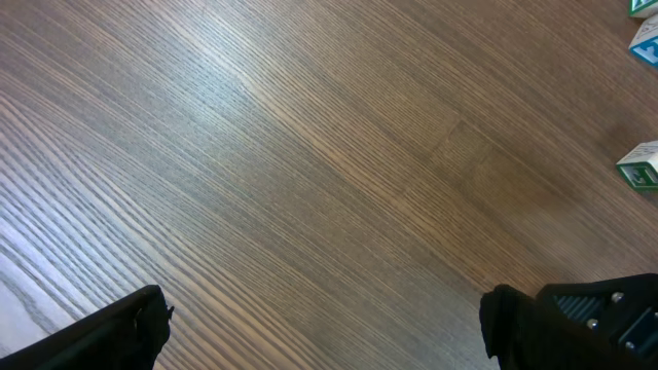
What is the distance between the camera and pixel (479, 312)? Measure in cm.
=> 27.3 cm
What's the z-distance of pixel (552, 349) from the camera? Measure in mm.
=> 70 mm
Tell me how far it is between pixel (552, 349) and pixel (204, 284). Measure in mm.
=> 248 mm
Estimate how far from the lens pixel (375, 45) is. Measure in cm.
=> 28.1 cm
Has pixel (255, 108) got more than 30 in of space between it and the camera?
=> no
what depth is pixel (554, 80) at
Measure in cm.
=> 29.1 cm
